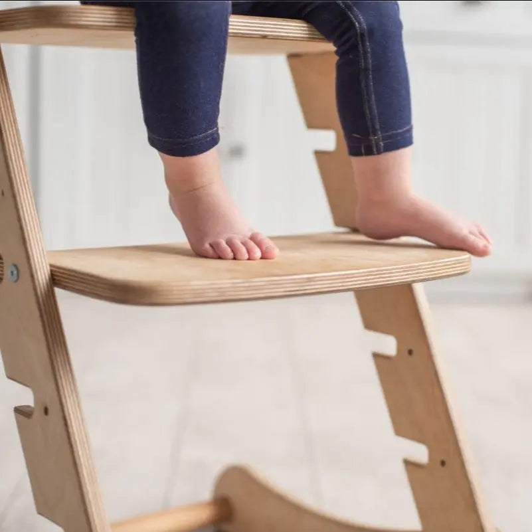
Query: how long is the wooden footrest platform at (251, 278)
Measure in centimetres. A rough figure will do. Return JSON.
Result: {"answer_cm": 38}
